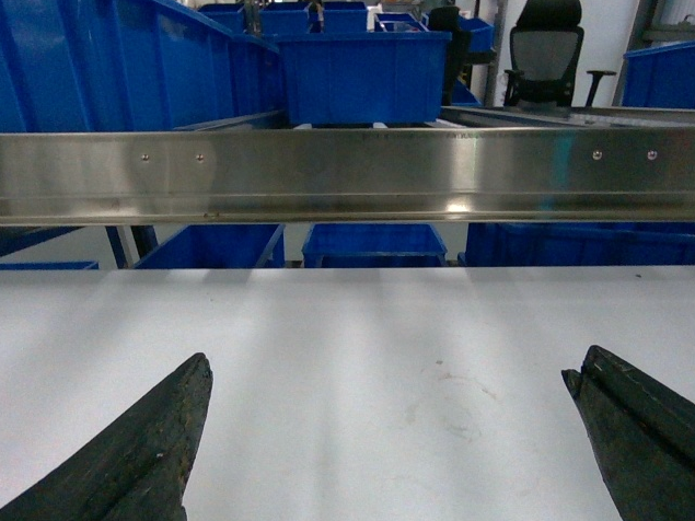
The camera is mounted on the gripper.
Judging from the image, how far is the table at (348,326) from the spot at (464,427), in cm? 16.1 cm.
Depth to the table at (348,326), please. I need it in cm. 45.8 cm.
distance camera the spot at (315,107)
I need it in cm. 93.3 cm.
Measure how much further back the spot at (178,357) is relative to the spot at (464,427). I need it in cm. 8.2 cm.
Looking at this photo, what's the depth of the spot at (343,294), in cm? 50.9 cm.
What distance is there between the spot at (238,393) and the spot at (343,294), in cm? 17.5 cm.
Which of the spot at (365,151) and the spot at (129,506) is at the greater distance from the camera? The spot at (365,151).
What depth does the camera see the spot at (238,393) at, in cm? 37.8 cm.
